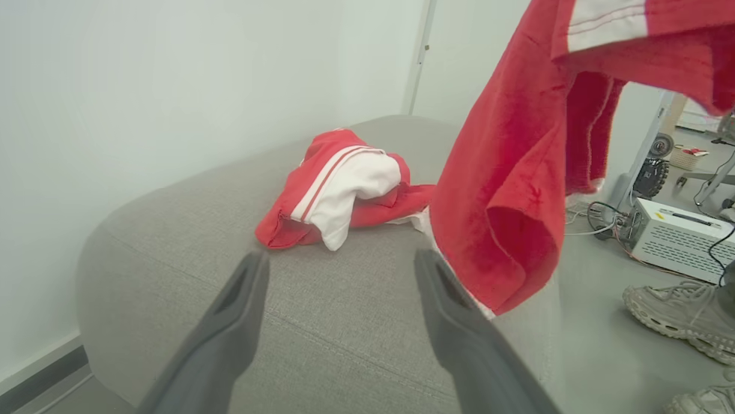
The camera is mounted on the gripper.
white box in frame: Y
